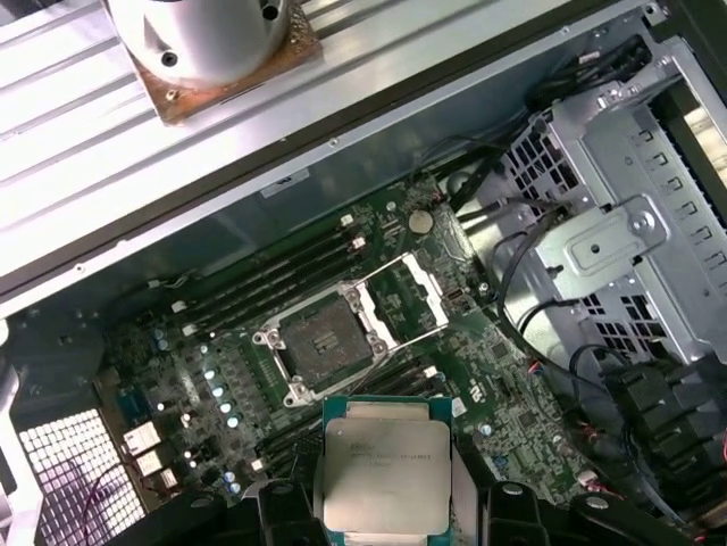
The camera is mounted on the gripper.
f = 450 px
Is the spot at pixel x=28, y=332 or the cpu @ x=384, y=477 the nearer one? Reply in plain English.
The cpu @ x=384, y=477 is closer to the camera.
Is the spot at pixel x=331, y=447 or the spot at pixel x=210, y=485 the nearer one? Reply in plain English.
The spot at pixel x=331, y=447 is closer to the camera.
Is the spot at pixel x=95, y=448 or the spot at pixel x=569, y=463 the nearer one? Reply in plain English.
The spot at pixel x=95, y=448 is closer to the camera.
Is the spot at pixel x=341, y=476 or the spot at pixel x=248, y=25 the nearer one? Reply in plain English.
The spot at pixel x=341, y=476 is closer to the camera.
Length of the straight line joining the spot at pixel x=28, y=332 and the cpu @ x=384, y=477? Reply in plain English.
About 21.4cm.
How far is the spot at pixel x=341, y=476 away from the spot at pixel x=248, y=25? Reply in plain English.
Somewhere around 34.6cm.
